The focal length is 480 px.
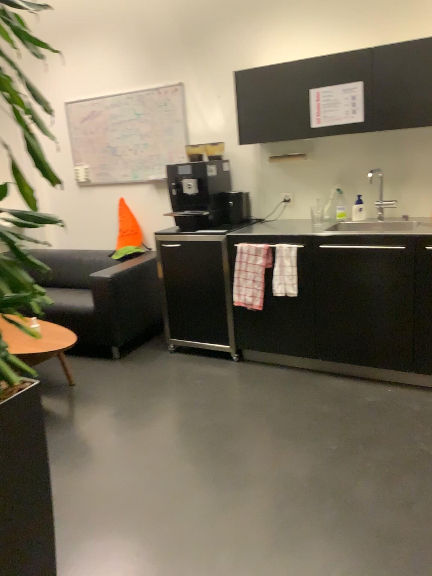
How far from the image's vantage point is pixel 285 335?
3061 mm

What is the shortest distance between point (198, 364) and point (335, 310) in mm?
1043

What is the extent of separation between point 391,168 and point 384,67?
2.16 ft

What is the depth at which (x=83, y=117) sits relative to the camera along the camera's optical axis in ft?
13.4

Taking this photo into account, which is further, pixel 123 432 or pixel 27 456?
pixel 123 432

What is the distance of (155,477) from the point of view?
7.07ft

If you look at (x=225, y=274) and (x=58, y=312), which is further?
(x=58, y=312)

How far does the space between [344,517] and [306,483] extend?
23 centimetres

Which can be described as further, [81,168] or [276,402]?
[81,168]

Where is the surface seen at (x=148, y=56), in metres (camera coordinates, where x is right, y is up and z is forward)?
(-0.51, 1.72, 3.67)

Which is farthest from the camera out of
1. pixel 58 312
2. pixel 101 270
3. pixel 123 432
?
pixel 58 312

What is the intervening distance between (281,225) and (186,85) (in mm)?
1272

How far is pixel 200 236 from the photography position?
10.4 feet

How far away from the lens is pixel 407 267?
8.49 feet

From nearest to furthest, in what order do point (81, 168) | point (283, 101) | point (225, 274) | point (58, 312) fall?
point (283, 101), point (225, 274), point (58, 312), point (81, 168)

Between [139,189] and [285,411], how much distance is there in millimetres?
2266

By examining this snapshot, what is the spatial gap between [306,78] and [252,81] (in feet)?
1.18

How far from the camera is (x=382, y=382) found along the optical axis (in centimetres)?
282

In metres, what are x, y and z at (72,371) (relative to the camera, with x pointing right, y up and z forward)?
(-1.00, -0.63, 3.36)

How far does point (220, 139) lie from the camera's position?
3572 millimetres

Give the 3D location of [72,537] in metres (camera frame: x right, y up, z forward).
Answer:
(-0.55, -0.98, 1.85)

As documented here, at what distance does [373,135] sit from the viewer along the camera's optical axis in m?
3.06

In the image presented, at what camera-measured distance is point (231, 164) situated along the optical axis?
3.56m
